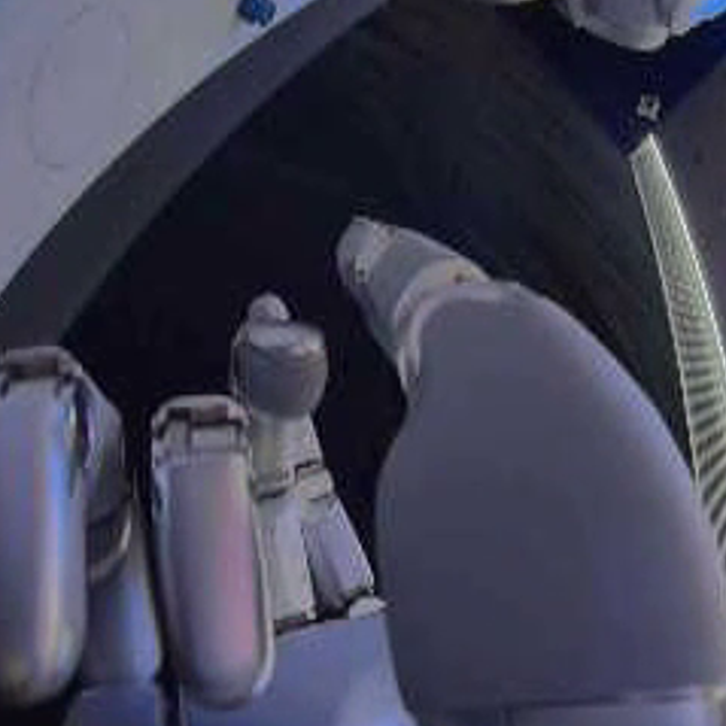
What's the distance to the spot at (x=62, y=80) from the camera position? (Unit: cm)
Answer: The depth is 12.7cm.
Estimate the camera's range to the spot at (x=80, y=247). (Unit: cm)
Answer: 21.8cm, roughly.
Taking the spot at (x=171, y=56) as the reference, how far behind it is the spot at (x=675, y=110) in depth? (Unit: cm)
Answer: The spot at (x=675, y=110) sits 195.2cm further back.
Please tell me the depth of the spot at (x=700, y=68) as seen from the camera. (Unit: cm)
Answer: The spot at (x=700, y=68) sits about 193.1cm away.
